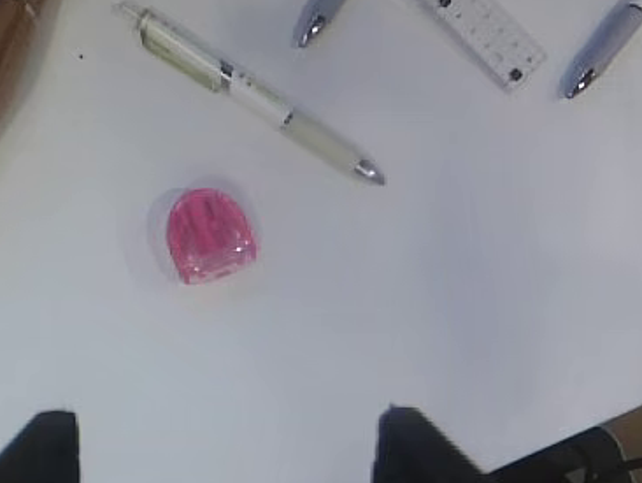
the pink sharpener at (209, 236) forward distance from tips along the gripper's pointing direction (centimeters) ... 26.1
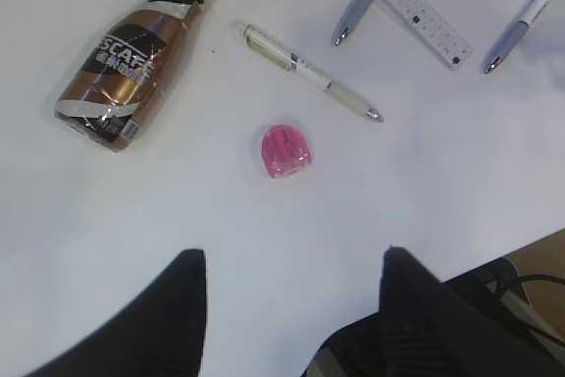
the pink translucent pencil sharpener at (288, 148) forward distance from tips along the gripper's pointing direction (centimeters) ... 26.3
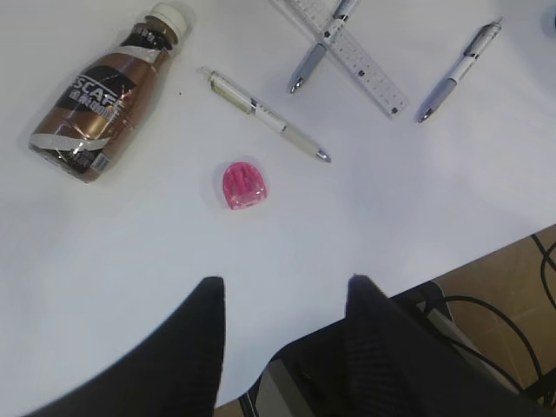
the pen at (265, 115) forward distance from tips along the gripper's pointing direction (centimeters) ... 29.9
